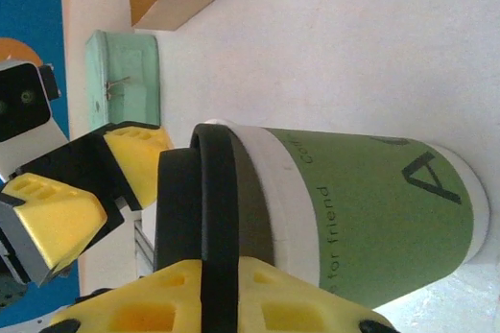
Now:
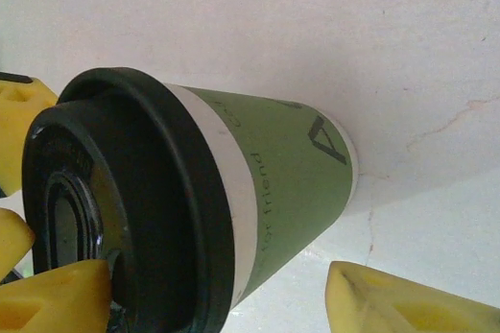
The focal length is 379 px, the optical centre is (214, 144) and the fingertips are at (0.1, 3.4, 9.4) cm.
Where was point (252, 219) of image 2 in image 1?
[313, 245]
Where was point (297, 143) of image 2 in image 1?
[384, 178]
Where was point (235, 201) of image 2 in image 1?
[291, 227]
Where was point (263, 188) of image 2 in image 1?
[327, 219]
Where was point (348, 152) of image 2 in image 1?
[467, 191]
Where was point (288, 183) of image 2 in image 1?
[364, 220]
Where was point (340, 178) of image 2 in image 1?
[448, 217]
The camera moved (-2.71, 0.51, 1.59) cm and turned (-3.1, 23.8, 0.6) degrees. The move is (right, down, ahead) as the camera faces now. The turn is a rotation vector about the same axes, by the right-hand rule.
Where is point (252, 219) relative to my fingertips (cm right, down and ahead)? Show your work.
Same point in image 1: (313, 245)
Lens distortion: small
Corrected for the turn = (313, 245) rotated by (3.1, -23.8, -0.6) degrees = (154, 221)
Shift in x = 154 - 252 = -98 px
Pixels from centre = 154 - 214 = -60 px
Depth = (focal length × move right - pixels from centre × move ahead) / shift = (379 × (-2.71) - (-60) × 1.59) / (-98) = (-1027.09 - (-95.4)) / (-98) = -931.69 / (-98) = 9.5 cm
Right of the camera = (x - centre x) × depth / focal length = (252 - 214) × 9.5 / 379 = 1.0 cm
Down from the camera = (y - centre y) × depth / focal length = (219 - 144) × 9.5 / 379 = 1.9 cm
From the fingertips = (right, down, depth) - fingertips = (1.0, 1.9, 9.5) - (0.1, 3.4, 9.4) = (0.9, -1.5, 0.1) cm
Is that point where the fingertips would close? maybe
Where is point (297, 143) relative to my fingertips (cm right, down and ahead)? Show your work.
Same point in image 1: (384, 178)
Lens distortion: small
Corrected for the turn = (384, 178) rotated by (3.1, -23.8, -0.6) degrees = (216, 154)
Shift in x = 216 - 297 = -81 px
Pixels from centre = 216 - 214 = 2 px
Depth = (focal length × move right - pixels from centre × move ahead) / shift = (379 × (-2.71) - 2 × 1.59) / (-81) = (-1027.09 - 3.18) / (-81) = -1030.27 / (-81) = 12.7 cm
Right of the camera = (x - centre x) × depth / focal length = (297 - 214) × 12.7 / 379 = 2.8 cm
Down from the camera = (y - centre y) × depth / focal length = (143 - 144) × 12.7 / 379 = 0.0 cm
From the fingertips = (right, down, depth) - fingertips = (2.8, 0.0, 12.7) - (0.1, 3.4, 9.4) = (2.7, -3.4, 3.3) cm
Is that point where the fingertips would close? no
